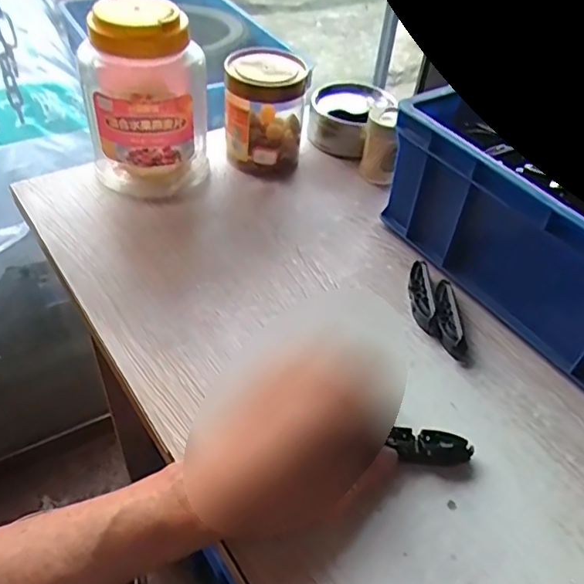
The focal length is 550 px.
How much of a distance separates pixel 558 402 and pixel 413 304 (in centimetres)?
13.8

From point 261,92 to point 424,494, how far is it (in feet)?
1.320

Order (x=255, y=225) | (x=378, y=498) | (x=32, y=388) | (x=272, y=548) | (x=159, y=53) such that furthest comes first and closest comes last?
(x=32, y=388)
(x=255, y=225)
(x=159, y=53)
(x=378, y=498)
(x=272, y=548)

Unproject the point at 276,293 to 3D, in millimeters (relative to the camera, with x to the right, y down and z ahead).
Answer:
(-14, 2, 499)

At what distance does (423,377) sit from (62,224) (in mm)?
356

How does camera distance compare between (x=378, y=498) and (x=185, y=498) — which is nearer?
(x=185, y=498)

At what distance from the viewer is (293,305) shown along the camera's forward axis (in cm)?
49.1

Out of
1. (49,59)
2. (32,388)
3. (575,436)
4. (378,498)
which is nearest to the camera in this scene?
(378,498)

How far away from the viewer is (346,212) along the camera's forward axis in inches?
23.15

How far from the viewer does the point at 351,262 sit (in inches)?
20.80

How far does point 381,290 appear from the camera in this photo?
507 mm

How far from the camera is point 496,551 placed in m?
0.345

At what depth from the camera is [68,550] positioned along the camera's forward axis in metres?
0.293

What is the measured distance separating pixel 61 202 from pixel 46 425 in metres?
0.701

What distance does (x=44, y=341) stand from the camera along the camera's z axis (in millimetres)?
1115

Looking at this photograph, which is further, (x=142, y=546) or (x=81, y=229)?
(x=81, y=229)

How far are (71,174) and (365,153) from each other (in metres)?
0.319

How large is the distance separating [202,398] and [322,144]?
377 mm

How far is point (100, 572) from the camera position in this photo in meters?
0.290

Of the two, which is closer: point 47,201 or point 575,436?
point 575,436

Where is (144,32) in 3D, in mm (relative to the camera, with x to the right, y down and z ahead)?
(-126, -220, 474)

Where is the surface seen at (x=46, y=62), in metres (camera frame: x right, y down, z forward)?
(-0.609, -0.568, 1.384)

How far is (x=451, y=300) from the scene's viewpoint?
480 mm
